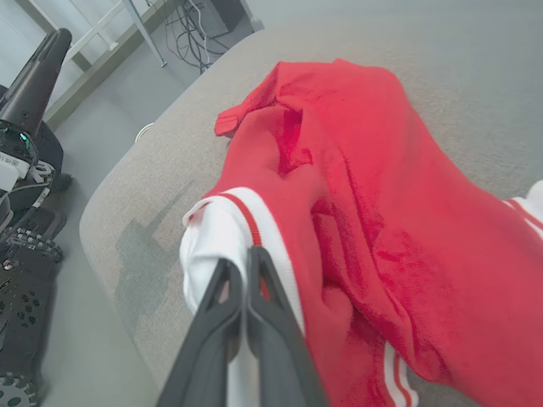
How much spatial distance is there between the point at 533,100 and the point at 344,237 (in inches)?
7.91

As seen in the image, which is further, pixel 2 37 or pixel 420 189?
pixel 2 37

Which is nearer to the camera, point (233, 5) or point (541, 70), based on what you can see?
point (541, 70)

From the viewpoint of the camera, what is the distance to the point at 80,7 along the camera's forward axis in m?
2.345

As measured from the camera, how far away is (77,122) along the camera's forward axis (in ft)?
7.327

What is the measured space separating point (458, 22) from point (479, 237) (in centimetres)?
31.1

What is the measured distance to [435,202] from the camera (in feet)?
0.644

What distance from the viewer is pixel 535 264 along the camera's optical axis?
161mm

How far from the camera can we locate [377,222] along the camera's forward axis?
0.642 ft

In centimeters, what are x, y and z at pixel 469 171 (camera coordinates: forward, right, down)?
(25.5, 14.0, -2.2)

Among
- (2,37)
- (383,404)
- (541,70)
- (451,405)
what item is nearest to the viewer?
(383,404)

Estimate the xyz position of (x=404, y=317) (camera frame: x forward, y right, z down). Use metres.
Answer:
(0.161, 0.062, 0.054)

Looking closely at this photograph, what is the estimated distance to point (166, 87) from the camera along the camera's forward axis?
6.073 feet

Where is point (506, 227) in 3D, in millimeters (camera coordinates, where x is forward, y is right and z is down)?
(177, 116, 12)

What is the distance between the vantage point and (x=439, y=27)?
1.294ft

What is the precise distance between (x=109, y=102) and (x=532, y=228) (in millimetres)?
2436

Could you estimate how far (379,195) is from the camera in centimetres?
20.5

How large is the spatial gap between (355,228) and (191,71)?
1.812 m

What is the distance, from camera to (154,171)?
47.7 centimetres

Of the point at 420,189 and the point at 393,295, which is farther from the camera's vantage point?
the point at 420,189

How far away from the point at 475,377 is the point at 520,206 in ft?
0.344

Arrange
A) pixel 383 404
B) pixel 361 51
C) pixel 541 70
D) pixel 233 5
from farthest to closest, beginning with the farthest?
1. pixel 233 5
2. pixel 361 51
3. pixel 541 70
4. pixel 383 404

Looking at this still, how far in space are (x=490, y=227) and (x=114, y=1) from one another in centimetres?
295.9
